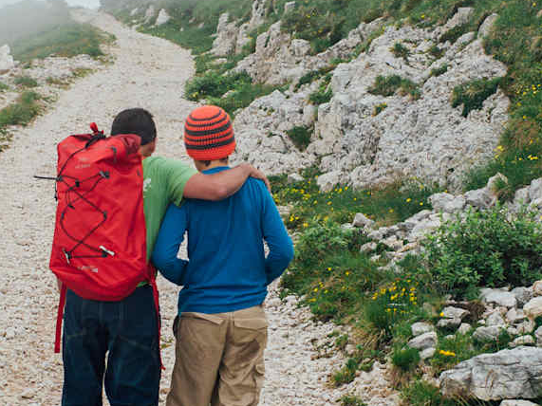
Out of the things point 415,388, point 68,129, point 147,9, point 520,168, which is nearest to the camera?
point 415,388

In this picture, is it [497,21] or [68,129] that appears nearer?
[497,21]

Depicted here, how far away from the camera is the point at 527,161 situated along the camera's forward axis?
12521 mm

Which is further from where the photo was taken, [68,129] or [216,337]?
[68,129]

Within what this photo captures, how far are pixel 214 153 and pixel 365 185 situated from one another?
9.41 metres

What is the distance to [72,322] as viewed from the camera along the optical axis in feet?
18.7

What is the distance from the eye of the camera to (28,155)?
66.9 feet

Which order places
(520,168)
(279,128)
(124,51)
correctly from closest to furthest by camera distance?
(520,168)
(279,128)
(124,51)

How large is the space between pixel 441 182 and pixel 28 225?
7.68 m

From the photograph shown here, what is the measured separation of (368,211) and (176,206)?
8.22 metres

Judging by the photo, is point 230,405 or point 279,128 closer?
point 230,405

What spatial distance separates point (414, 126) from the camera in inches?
616

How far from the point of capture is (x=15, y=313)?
10.9m

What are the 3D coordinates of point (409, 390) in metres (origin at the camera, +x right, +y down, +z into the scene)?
(1.35, 1.84, 7.64)

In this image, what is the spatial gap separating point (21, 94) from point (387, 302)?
815 inches

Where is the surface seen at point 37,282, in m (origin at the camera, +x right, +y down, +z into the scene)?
(-3.65, 1.25, 12.14)

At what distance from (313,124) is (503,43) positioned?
463cm

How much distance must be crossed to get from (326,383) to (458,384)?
1.98m

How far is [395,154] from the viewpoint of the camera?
1523 centimetres

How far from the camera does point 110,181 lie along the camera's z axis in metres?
5.45

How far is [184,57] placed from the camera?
37.3 m

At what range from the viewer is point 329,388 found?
8.71 m

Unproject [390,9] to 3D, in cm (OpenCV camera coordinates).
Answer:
(325, -525, 2241)
